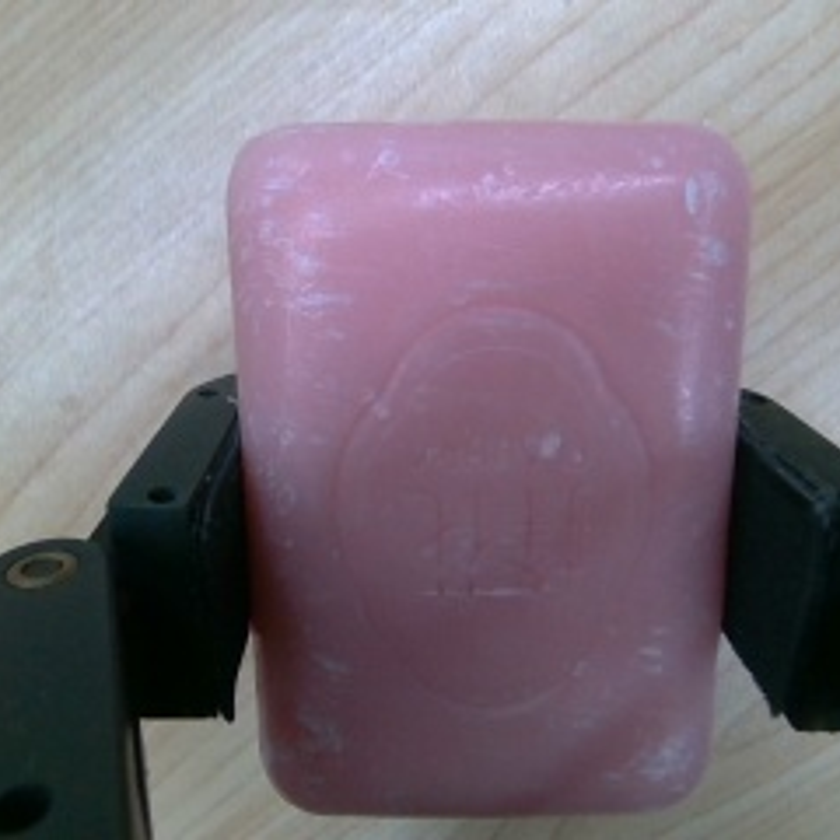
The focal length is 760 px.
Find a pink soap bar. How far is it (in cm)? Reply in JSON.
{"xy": [491, 271], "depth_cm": 6.6}
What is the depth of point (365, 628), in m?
0.073
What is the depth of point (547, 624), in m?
0.072
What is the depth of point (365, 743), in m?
0.076
